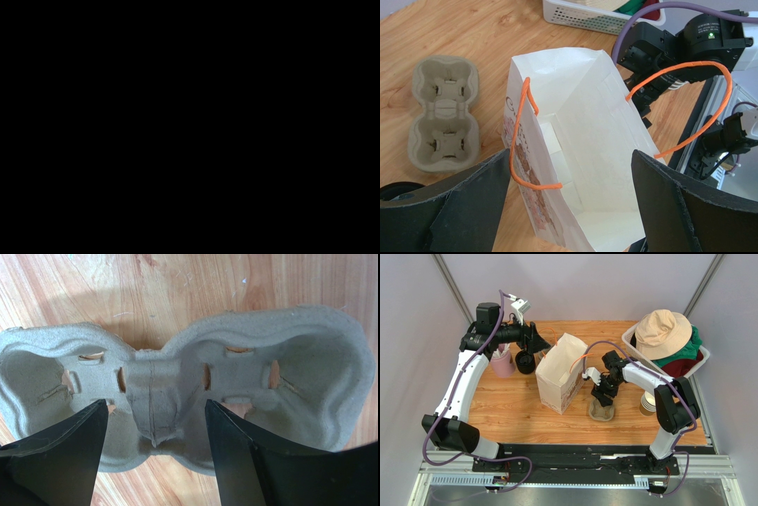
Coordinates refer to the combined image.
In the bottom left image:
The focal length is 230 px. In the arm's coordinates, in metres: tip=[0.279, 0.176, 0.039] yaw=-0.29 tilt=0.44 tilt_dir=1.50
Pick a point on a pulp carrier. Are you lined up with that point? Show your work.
Pulp carrier: pixel (304, 370)
Where the gripper would land: (155, 404)
Gap right in the picture ≈ 0.087 m
Gap up in the picture ≈ 0.028 m
Picture right, in the arm's axes = (cos(yaw), sin(yaw)) = (cos(-0.29), sin(-0.29)) = (0.958, -0.286)
Picture up, in the arm's axes = (-sin(yaw), cos(yaw)) = (0.286, 0.958)
Move = gap right × picture right + gap up × picture up = 0.087 × (0.958, -0.286) + 0.028 × (0.286, 0.958) = (0.091, 0.002) m
New position = tip + move = (0.279, 0.176) + (0.091, 0.002) = (0.370, 0.178) m
Distance to move = √(0.091² + 0.002²) = 0.091 m
Lined up (within 0.02 m)? 0.091 ≥ 0.02, so no
